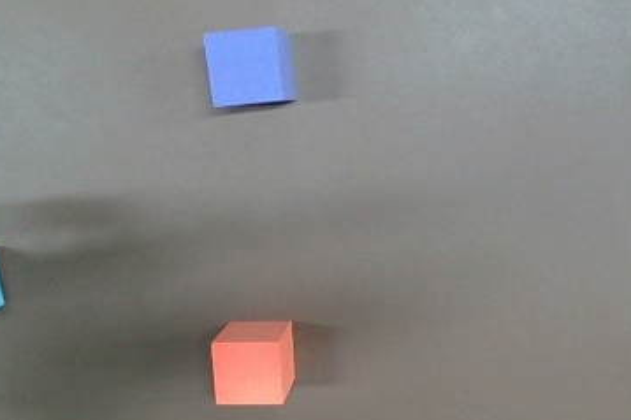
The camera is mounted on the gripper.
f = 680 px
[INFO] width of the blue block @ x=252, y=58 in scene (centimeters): 7.1
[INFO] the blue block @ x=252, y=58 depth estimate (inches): 22.2
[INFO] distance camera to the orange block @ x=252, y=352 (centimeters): 60.9
